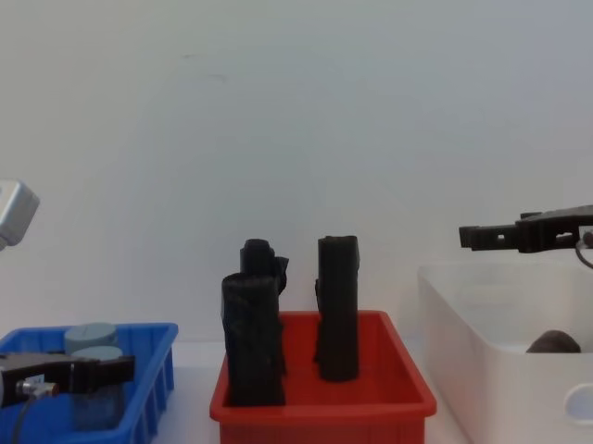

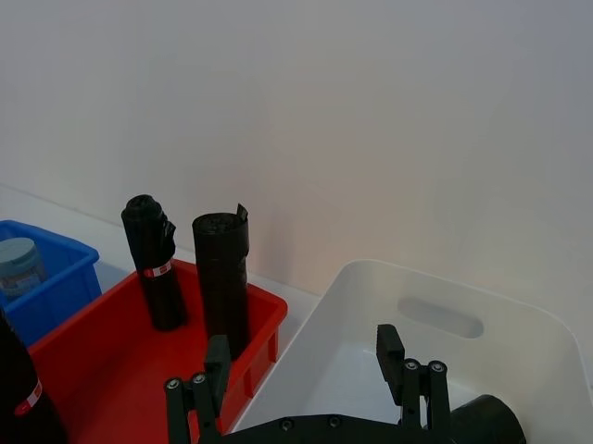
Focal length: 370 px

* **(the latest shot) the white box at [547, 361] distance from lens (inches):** 12.0
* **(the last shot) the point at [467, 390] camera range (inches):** 14.3
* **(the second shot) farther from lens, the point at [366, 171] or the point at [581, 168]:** point at [366, 171]
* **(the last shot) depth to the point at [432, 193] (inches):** 13.9
